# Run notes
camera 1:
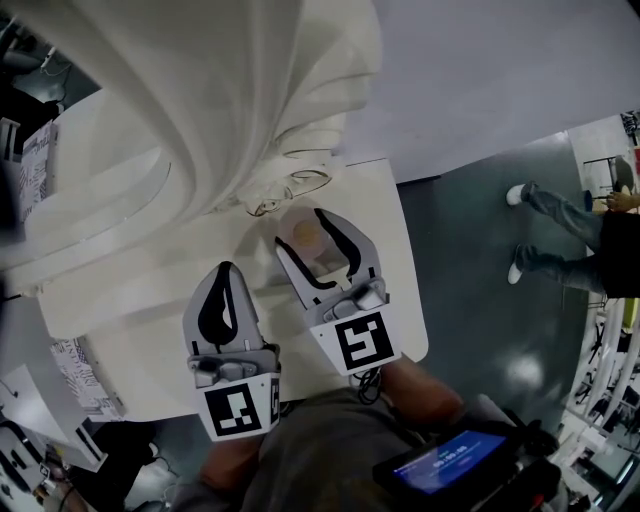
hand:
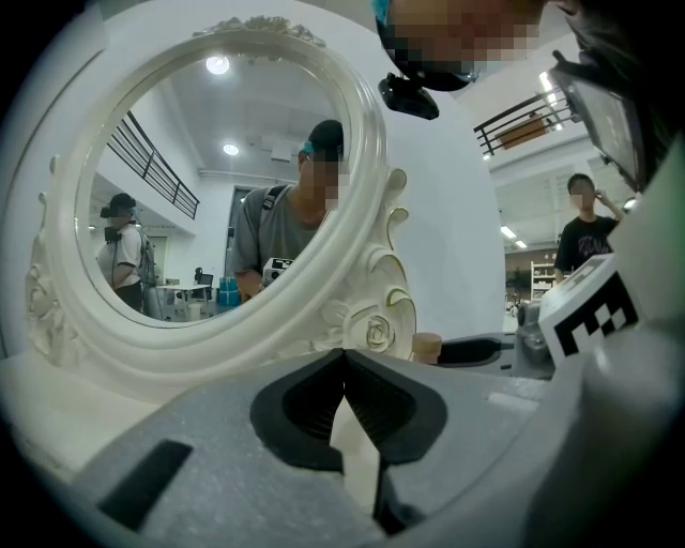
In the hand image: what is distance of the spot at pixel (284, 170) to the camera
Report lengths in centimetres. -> 431.9 cm
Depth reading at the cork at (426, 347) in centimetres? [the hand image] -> 13.7 cm
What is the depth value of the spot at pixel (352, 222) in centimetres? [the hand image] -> 17.0 cm
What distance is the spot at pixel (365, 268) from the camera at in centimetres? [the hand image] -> 18.4 cm
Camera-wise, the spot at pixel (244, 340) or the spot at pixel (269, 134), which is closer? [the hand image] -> the spot at pixel (244, 340)
